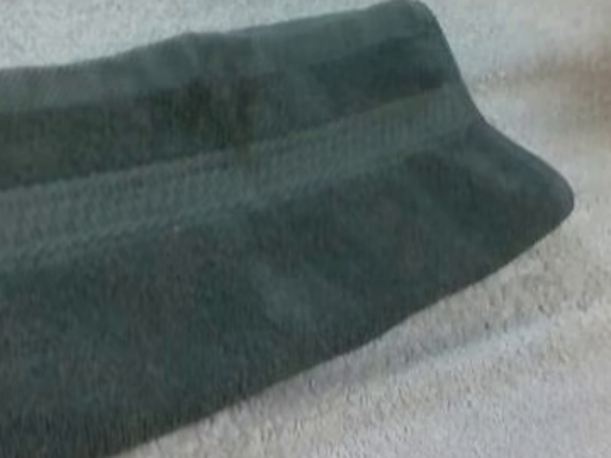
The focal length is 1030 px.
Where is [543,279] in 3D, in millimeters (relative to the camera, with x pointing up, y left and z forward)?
(-22, -102, 435)

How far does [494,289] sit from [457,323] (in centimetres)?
2.7

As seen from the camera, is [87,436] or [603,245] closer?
[87,436]

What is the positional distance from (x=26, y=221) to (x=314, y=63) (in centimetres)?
13.9

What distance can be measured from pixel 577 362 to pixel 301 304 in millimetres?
130

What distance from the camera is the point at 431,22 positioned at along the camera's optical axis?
0.464m

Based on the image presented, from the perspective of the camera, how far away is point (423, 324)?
1.297 feet

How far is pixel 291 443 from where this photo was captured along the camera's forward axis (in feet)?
1.147

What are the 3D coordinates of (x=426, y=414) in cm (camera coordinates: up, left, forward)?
(-6.9, -4.5, 37.9)

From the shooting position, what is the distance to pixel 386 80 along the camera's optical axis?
17.20 inches

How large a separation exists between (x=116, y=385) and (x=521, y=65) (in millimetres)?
257

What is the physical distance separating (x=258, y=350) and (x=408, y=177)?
0.344 ft

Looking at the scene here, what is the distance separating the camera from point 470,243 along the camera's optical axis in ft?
1.385

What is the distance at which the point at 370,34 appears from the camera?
444 millimetres

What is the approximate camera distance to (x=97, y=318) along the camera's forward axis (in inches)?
13.35

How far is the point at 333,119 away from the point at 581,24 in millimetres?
180

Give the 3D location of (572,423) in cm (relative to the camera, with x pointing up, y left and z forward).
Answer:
(-7.9, -10.8, 41.1)

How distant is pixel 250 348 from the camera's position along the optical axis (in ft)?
1.173

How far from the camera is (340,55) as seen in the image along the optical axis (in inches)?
16.97
